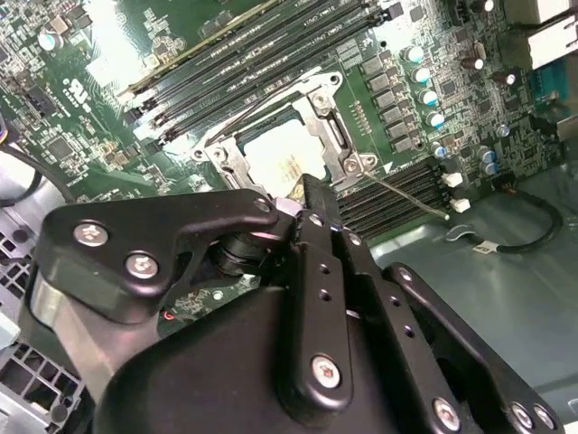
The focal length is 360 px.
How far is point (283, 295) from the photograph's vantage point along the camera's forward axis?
0.285 ft

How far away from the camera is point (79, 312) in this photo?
0.218 ft

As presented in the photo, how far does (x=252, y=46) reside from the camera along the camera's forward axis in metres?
0.199

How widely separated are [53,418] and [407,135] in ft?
0.975

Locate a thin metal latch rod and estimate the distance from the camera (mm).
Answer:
(406, 193), 246 mm

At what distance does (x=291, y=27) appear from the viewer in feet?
0.640

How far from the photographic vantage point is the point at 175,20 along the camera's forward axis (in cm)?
19.4

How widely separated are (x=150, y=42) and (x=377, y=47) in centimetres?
12.8

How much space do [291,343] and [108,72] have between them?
8.01 inches

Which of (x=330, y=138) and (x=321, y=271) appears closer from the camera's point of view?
(x=321, y=271)

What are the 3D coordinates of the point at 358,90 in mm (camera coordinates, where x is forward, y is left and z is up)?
(214, -42, 75)

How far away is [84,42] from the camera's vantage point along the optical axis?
19.7 cm

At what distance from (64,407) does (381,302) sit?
10.25 inches

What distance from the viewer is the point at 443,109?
220 millimetres

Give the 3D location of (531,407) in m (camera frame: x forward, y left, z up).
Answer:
(0.081, -0.056, -0.044)

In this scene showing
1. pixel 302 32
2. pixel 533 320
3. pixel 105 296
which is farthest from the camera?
pixel 302 32

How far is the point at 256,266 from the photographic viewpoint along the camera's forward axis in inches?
4.45

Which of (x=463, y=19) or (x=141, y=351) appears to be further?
(x=463, y=19)
